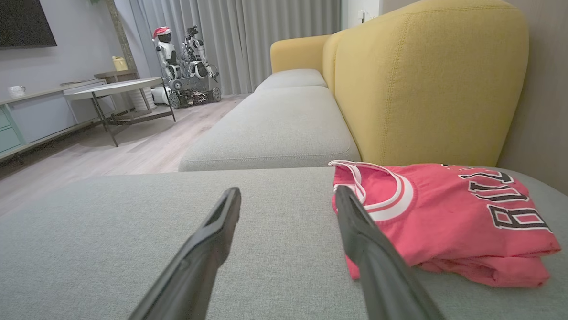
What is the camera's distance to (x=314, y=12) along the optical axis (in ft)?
10.975

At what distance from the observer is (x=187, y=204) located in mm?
396

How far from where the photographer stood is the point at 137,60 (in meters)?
3.525

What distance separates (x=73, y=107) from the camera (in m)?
2.180

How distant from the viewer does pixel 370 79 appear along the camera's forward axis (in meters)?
0.617

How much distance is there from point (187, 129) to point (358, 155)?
1.951 m

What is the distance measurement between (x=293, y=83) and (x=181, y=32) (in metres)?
2.709

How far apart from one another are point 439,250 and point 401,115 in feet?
1.334

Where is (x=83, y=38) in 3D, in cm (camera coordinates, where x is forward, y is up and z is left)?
(261.7, 136.3, 223.9)

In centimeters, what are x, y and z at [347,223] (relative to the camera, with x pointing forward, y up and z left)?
(8.5, -2.3, -2.3)

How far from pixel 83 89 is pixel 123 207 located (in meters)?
2.474

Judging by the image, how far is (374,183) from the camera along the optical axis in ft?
0.989

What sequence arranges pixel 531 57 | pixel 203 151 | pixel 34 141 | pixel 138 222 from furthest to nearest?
pixel 34 141
pixel 203 151
pixel 531 57
pixel 138 222

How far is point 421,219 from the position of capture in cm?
23.2

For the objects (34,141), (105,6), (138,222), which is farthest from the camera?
(105,6)

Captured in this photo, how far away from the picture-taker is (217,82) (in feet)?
11.305

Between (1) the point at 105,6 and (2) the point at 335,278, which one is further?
(1) the point at 105,6

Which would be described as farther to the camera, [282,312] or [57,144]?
[57,144]

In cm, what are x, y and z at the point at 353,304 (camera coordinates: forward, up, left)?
(22.0, -14.1, -6.8)

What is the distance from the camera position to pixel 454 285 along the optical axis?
0.226 meters

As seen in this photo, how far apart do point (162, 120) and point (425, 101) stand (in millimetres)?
2762

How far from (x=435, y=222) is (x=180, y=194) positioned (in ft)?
1.318

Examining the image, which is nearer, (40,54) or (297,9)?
(40,54)
